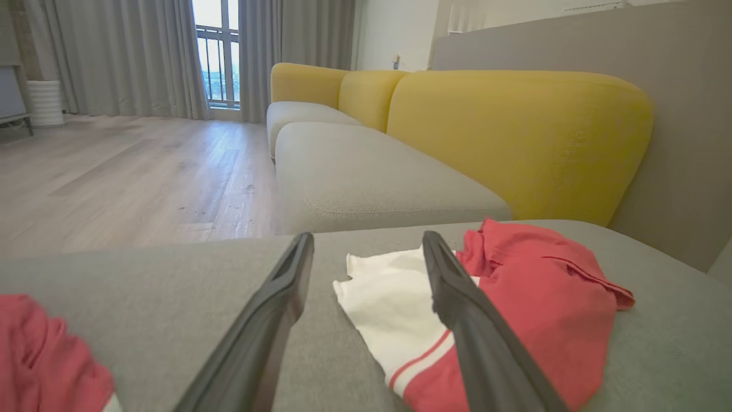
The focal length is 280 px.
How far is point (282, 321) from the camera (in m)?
0.072
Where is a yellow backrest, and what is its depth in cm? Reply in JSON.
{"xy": [540, 132], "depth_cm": 70.2}
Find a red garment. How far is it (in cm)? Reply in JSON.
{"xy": [64, 375], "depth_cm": 15.3}
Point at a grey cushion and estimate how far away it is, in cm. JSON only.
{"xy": [359, 182], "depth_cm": 65.5}
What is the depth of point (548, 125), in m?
0.680
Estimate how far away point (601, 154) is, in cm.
65.3
